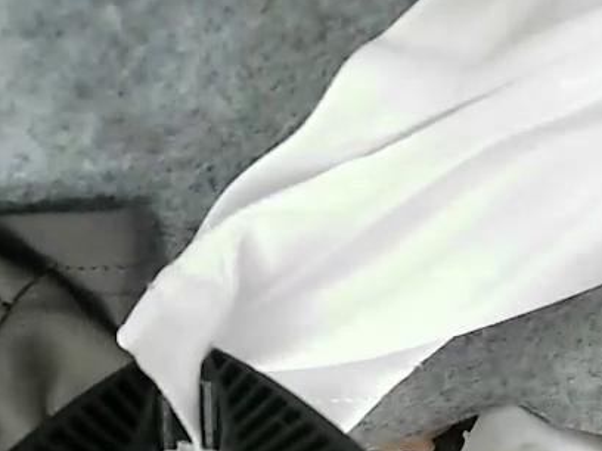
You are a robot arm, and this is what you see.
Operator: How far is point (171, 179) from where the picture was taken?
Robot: around 5.1 inches
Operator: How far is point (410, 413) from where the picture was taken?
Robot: around 8.0 inches
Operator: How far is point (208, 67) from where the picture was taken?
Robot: around 4.7 inches
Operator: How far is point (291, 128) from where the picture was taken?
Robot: around 5.1 inches
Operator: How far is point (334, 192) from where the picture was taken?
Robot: around 5.3 inches
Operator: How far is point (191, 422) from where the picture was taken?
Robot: around 4.6 inches
